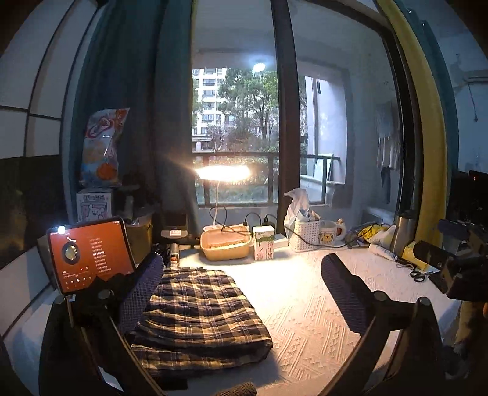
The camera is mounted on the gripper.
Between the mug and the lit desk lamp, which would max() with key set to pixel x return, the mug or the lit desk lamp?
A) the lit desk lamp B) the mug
B
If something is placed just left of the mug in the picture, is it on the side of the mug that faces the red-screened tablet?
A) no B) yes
B
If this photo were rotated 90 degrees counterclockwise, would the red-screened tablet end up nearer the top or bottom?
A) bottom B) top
A
